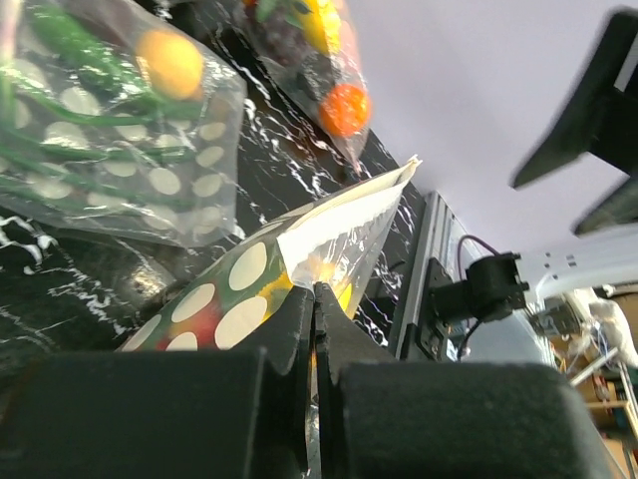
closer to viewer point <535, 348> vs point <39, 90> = point <39, 90>
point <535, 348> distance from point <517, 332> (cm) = 10.2
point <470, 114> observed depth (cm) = 73.8
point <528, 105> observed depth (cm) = 69.6
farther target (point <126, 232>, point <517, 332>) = point <517, 332>
